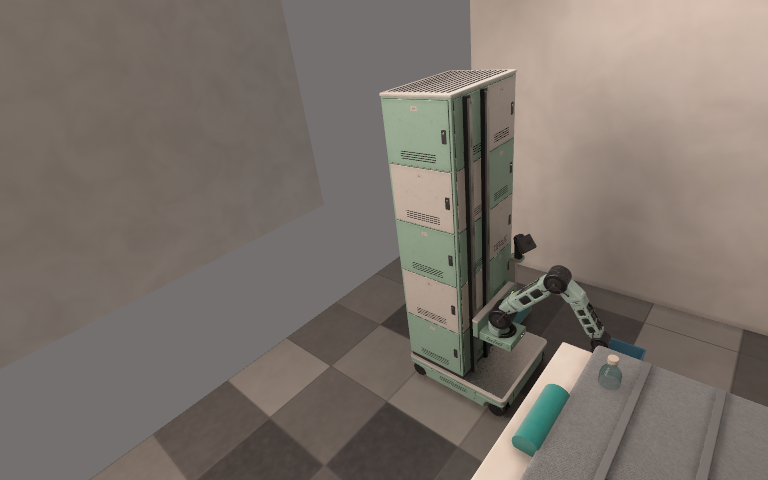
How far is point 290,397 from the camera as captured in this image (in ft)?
8.56

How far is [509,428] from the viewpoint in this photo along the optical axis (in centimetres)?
133.3

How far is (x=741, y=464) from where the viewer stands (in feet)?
3.62

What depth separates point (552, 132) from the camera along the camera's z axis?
2901 mm

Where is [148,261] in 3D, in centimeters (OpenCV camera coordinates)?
(-216.8, 19.8, 384.0)

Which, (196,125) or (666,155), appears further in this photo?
(196,125)

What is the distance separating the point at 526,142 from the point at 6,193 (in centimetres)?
377.4

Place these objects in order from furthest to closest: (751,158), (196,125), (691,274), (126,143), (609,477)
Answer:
(196,125) > (126,143) > (691,274) > (751,158) > (609,477)

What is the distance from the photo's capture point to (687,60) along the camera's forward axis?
2.25 meters

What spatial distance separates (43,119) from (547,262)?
156.53 inches

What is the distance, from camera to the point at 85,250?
11.298 feet

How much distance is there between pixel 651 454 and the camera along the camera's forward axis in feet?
3.79

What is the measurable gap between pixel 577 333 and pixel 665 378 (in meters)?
1.48

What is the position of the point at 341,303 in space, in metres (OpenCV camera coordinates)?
(-0.347, 0.518, 3.405)

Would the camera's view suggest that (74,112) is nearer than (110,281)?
Yes

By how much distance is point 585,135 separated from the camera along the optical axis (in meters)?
2.77

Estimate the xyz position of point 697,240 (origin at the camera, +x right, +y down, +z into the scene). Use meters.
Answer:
(1.953, 0.003, 2.598)

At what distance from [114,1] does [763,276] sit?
4.82 m

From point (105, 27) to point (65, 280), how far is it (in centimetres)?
201.8

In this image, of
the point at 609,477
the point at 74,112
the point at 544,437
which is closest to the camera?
the point at 609,477

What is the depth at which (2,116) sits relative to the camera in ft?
9.46

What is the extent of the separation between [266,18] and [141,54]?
4.219 feet

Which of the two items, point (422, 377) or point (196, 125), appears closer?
point (422, 377)
